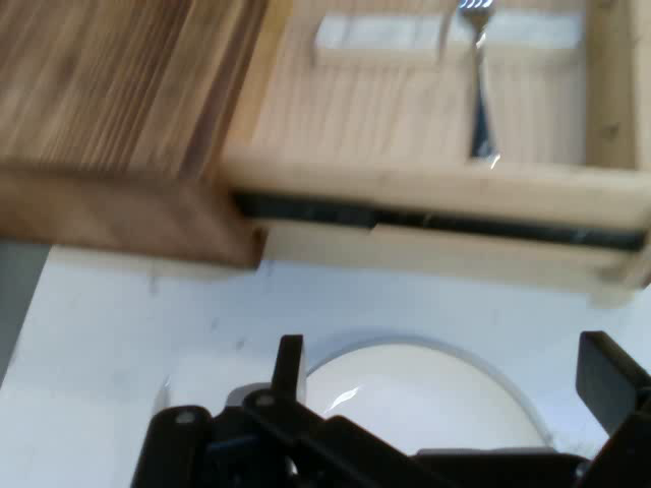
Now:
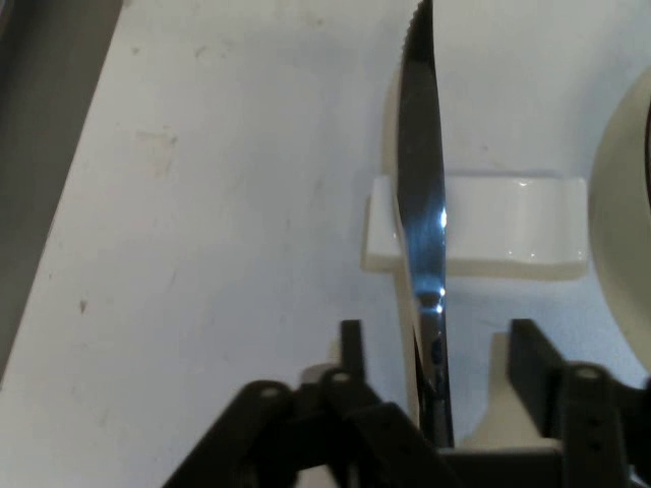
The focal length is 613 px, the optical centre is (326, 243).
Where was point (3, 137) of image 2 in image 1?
out of view
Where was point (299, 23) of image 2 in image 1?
[104, 385]
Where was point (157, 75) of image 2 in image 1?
[16, 420]
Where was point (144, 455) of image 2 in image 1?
out of view
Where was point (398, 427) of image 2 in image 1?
on the gripper
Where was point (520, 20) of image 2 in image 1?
[225, 385]
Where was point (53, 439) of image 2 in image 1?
out of view
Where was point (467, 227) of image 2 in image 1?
out of view
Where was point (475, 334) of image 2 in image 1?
out of view
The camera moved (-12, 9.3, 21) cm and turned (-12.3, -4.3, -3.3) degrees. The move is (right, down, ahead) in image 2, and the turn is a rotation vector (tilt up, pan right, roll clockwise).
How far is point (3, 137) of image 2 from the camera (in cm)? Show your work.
Same point in image 1: out of view, so can't triangulate
Depth by eye ≈ 34.9 cm
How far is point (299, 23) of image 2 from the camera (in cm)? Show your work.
Same point in image 1: (104, 385)
Lens distortion: small
With the camera's turn undone = (104, 385) rotated by (12.3, 4.3, 3.3) degrees = (156, 238)
Shift in y = 238 − 23 = 215 px
Pixels from centre = 238 − 243 = -5 px
Depth = (focal length × move down − pixels from centre × move ahead) ÷ shift = (613 × 9.3 − (-5) × 21) ÷ 215 = (5700.9 − (-105)) ÷ 215 = 5805.9 ÷ 215 = 27.0 cm
